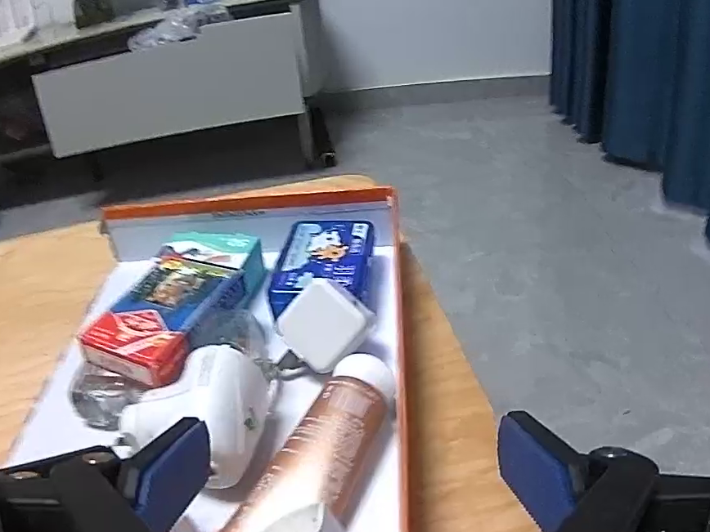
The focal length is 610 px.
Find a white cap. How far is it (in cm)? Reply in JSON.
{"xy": [365, 368], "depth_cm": 30.6}
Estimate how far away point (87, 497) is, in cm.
7.9
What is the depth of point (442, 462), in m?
0.295
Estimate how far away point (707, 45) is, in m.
1.011
